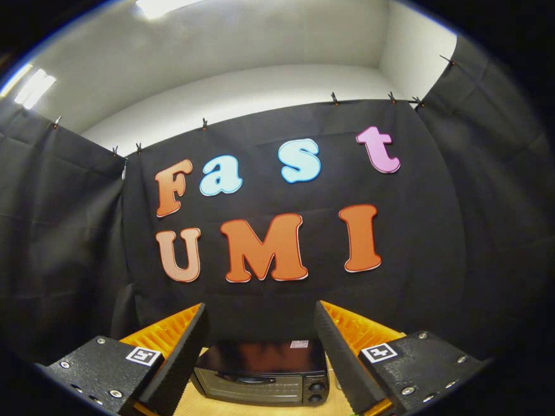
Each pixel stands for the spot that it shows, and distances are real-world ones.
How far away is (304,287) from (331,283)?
0.336 feet

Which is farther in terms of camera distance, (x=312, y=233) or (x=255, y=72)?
(x=255, y=72)

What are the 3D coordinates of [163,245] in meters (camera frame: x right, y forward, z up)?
(-0.547, 0.870, -0.200)

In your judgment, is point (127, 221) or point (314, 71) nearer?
point (127, 221)

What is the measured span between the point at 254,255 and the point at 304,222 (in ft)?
0.81

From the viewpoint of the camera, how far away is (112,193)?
3.080ft

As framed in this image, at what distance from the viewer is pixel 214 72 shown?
1.82 m

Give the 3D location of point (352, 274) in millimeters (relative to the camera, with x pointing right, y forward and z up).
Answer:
(288, 712, -285)

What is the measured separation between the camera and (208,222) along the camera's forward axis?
2.824ft

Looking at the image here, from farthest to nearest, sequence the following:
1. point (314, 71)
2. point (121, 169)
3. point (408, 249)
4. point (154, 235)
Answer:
point (314, 71) > point (121, 169) > point (154, 235) > point (408, 249)

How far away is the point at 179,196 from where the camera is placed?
929mm

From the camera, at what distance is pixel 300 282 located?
0.73m

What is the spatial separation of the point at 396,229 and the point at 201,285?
85.9 centimetres

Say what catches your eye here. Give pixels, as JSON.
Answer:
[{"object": "small pale sticker", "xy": [298, 344]}, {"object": "oven", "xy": [261, 379]}]

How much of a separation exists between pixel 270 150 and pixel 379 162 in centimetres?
49.9

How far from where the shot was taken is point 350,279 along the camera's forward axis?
707 millimetres

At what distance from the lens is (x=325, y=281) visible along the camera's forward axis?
0.72 metres

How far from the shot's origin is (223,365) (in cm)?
34.5
